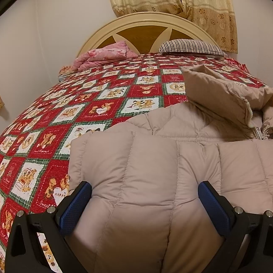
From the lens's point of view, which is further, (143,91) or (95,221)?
(143,91)

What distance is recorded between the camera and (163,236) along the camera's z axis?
0.231ft

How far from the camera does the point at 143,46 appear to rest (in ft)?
3.85

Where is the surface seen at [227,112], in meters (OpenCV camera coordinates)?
(0.122, -0.034, 0.141)

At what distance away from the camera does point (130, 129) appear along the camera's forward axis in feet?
0.56

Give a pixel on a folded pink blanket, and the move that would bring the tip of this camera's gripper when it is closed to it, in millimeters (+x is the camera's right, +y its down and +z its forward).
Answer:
[105,54], offset (-276, -725, 773)

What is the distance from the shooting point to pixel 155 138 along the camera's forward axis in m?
0.13

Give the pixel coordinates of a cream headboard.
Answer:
(142, 21)

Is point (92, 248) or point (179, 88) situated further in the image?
point (179, 88)

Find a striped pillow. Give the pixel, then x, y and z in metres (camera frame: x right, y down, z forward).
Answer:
(190,45), at (0.452, -0.801, 0.838)

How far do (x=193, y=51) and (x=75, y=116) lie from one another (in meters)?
1.09

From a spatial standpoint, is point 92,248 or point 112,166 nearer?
point 92,248

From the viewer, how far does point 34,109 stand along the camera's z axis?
1.521 feet

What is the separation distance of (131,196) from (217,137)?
0.13 metres

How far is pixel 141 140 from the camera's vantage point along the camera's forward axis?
0.13 m

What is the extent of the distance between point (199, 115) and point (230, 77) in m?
0.45

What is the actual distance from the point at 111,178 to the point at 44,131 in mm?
268

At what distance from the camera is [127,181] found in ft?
0.32

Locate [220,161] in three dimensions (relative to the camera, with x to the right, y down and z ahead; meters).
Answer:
(0.084, 0.024, 0.109)

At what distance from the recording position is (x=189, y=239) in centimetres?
6.3
